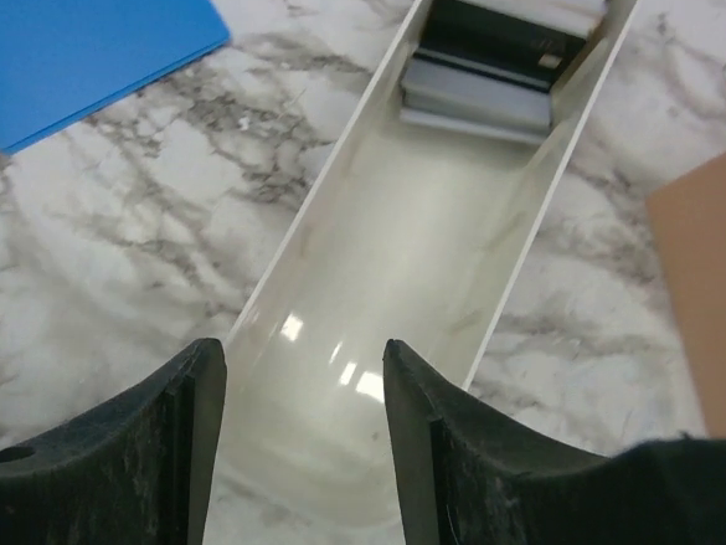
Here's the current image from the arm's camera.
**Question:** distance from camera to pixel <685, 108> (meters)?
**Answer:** 0.368

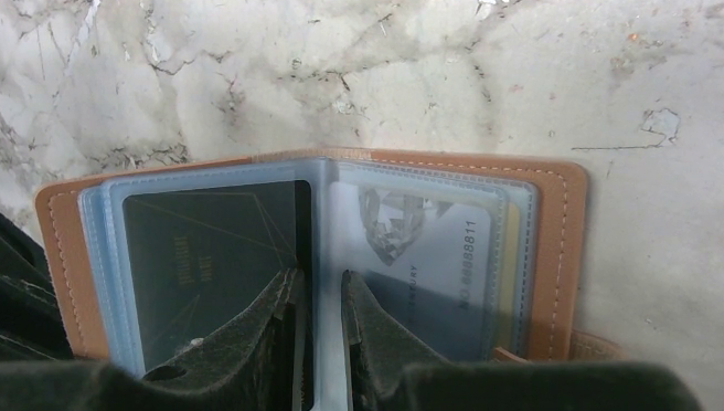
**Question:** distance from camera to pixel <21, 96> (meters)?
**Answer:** 0.295

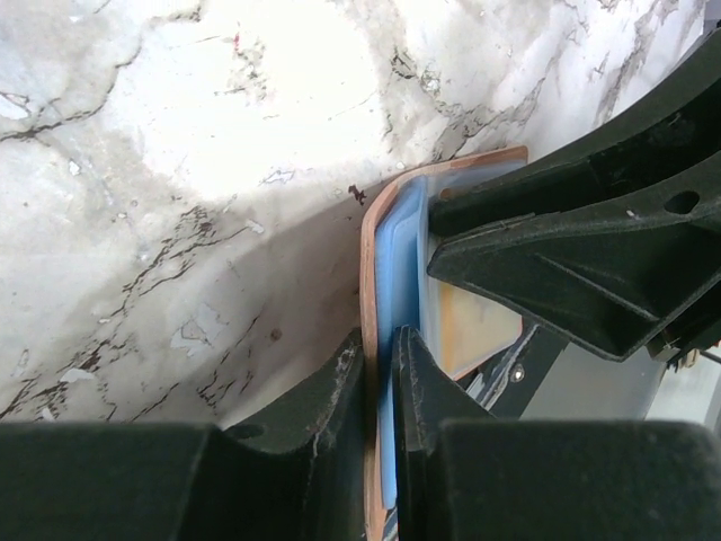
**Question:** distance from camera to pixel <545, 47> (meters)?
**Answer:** 0.238

